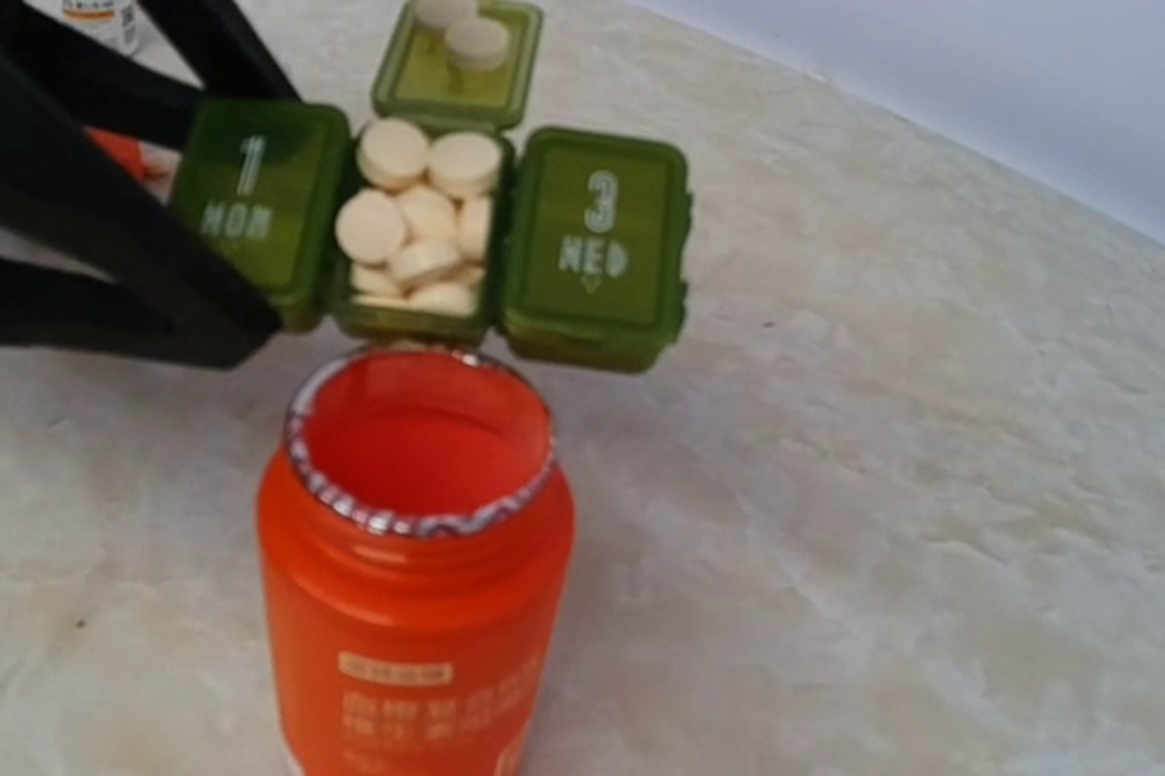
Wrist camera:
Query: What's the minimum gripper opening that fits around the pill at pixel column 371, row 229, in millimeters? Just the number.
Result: 11
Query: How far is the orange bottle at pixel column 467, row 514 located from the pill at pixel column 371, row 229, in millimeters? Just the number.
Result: 51
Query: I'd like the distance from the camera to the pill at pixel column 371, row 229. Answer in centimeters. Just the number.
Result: 16.5
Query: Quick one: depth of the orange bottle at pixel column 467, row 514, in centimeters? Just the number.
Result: 14.8
